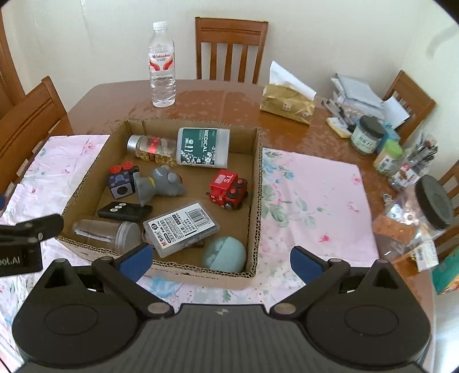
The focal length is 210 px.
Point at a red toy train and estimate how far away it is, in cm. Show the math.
Pixel: (228, 189)
Endpoints: (220, 205), (237, 173)
Span in the image = sqrt((237 - 220)**2 + (205 - 173)**2) = 36 px
Real span ~ 5.3 cm
Depth = focal length * real span / span in the image = 210 * 5.3 / 36 = 30.9 cm
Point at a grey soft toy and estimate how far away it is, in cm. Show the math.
Pixel: (163, 182)
Endpoints: (135, 190), (180, 177)
Span in the image = sqrt((180 - 135)**2 + (190 - 177)**2) = 47 px
Real span ~ 6.7 cm
Depth = focal length * real span / span in the image = 210 * 6.7 / 47 = 29.9 cm
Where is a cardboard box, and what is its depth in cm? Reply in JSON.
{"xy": [241, 224], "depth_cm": 29.8}
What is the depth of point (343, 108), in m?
0.53
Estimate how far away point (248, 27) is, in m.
0.85
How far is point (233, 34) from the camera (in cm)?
88.7
